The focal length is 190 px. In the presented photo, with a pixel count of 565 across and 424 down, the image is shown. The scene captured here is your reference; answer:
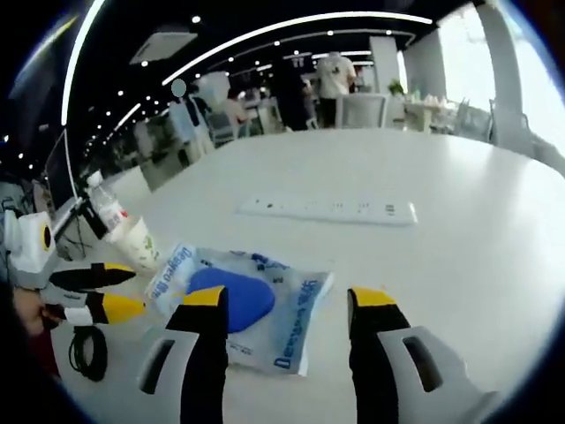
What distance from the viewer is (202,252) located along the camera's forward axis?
23.7 centimetres

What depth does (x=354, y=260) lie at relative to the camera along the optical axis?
19.5 cm

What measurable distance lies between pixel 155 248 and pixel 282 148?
49.4 centimetres

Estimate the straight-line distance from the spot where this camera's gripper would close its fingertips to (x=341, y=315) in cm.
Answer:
6.0

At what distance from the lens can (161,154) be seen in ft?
13.886

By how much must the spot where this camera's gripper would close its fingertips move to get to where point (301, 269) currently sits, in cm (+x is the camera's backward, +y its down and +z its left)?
(-7.2, 1.3, -0.6)

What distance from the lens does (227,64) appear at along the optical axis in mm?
3884

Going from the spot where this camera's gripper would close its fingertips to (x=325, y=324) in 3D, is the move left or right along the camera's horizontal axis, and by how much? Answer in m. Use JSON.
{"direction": "right", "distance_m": 0.024}

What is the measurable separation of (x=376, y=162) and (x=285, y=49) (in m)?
5.512

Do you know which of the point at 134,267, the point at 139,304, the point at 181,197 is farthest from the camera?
the point at 181,197

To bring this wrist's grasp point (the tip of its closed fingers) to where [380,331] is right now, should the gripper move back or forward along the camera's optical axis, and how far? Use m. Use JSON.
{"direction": "back", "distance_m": 0.069}

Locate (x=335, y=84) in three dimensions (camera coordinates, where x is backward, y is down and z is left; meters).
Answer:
(-1.842, -1.494, -0.599)

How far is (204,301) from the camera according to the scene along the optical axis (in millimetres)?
82

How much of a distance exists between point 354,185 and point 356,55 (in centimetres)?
564.0

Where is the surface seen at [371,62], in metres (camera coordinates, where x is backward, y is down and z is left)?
(-3.555, -3.999, -2.327)

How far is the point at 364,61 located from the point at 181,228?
575.8cm

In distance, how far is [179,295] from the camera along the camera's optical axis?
0.187 m

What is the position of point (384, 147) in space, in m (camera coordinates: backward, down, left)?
(-0.468, -0.174, -0.284)

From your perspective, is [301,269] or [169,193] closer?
[301,269]

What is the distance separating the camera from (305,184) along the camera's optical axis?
364mm

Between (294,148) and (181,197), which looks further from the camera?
(294,148)

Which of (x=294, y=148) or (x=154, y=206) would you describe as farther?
(x=294, y=148)

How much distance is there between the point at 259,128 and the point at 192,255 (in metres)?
3.323

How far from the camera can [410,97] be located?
2.036 m

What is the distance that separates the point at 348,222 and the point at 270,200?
0.147 m

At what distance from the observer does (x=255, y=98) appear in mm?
2796

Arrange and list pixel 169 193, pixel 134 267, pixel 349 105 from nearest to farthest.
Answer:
1. pixel 134 267
2. pixel 169 193
3. pixel 349 105
